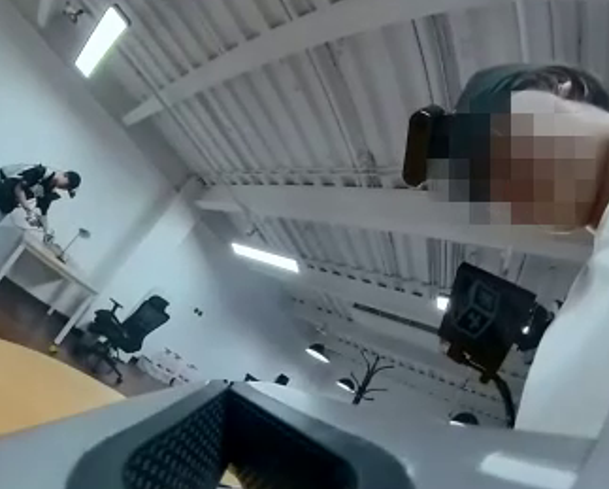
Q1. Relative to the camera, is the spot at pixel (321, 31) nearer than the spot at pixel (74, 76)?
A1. yep

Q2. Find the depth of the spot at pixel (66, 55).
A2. ~2.44 m

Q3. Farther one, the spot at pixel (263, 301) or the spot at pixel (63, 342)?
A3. the spot at pixel (263, 301)

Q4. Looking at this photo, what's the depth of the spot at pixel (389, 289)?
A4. ~4.27 m

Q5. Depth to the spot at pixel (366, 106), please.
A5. ~2.17 m

